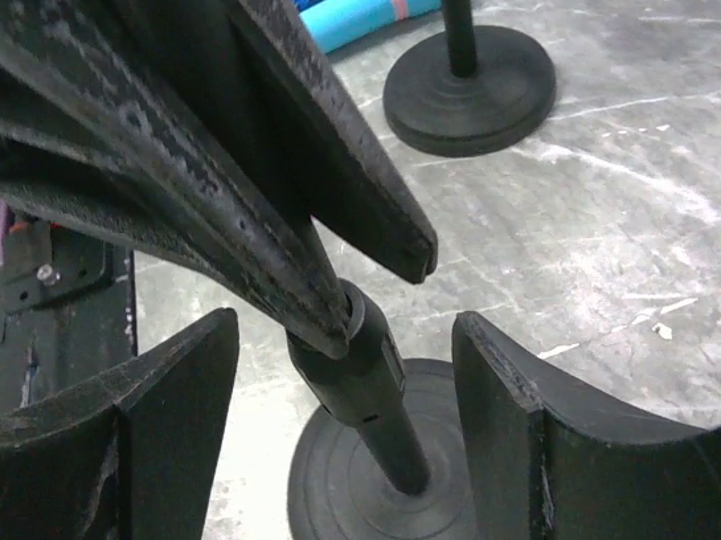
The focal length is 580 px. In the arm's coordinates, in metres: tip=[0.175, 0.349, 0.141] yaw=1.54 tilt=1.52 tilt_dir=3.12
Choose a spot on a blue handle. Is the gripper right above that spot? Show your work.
Blue handle: pixel (359, 9)
Where the gripper would land: (420, 460)
Gap right in the image ≈ -0.023 m
Gap up in the image ≈ 0.310 m
Image right, in the arm's axes = (cos(yaw), sin(yaw)) = (cos(1.54), sin(1.54)) = (0.031, 1.000)
Image up, in the arm's axes = (-sin(yaw), cos(yaw)) = (-1.000, 0.031)
Move = gap right * image right + gap up * image up = -0.023 * (0.031, 1.000) + 0.310 * (-1.000, 0.031) = (-0.311, -0.013) m
Goal = tip + move = (0.175, 0.349) + (-0.311, -0.013) = (-0.136, 0.336) m
Length of the move = sqrt((-0.311)^2 + (-0.013)^2) = 0.311 m
Lined up (within 0.02 m)? 0.311 >= 0.02, so no
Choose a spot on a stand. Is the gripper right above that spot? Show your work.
Stand: pixel (471, 91)
Where the gripper would land: (420, 460)
Gap right in the image ≈ 0.045 m
Gap up in the image ≈ 0.214 m
Image right, in the arm's axes = (cos(yaw), sin(yaw)) = (cos(1.54), sin(1.54)) = (0.031, 1.000)
Image up, in the arm's axes = (-sin(yaw), cos(yaw)) = (-1.000, 0.031)
Move = gap right * image right + gap up * image up = 0.045 * (0.031, 1.000) + 0.214 * (-1.000, 0.031) = (-0.213, 0.052) m
Goal = tip + move = (0.175, 0.349) + (-0.213, 0.052) = (-0.038, 0.401) m
Length of the move = sqrt((-0.213)^2 + 0.052^2) = 0.219 m
Lined up (within 0.02 m)? 0.219 >= 0.02, so no
